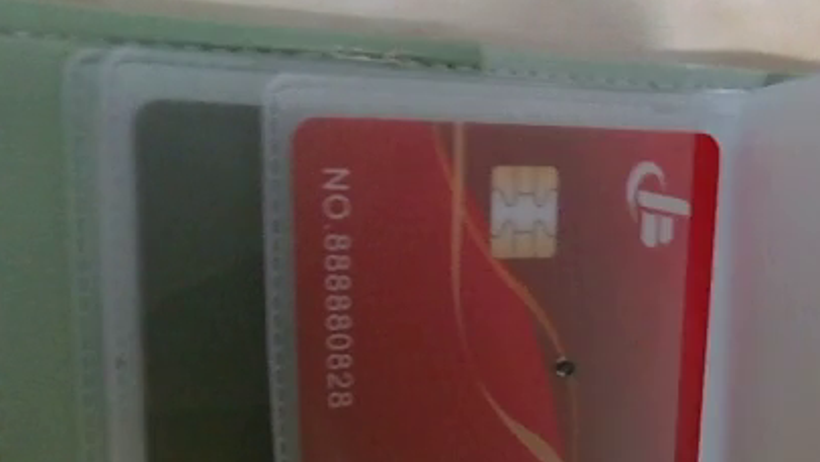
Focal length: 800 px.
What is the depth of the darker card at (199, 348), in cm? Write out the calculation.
Actual size ≈ 1.2 cm
Opposite edges: (145, 351), (265, 345)
Apparent size = √((265 − 145)² + (351 − 345)²) = 120 px
Depth = focal length × actual size ÷ apparent size = 800 × 1.2 ÷ 120 = 8.0 cm
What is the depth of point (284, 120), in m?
0.085
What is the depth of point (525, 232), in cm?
9.3
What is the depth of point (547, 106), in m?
0.095
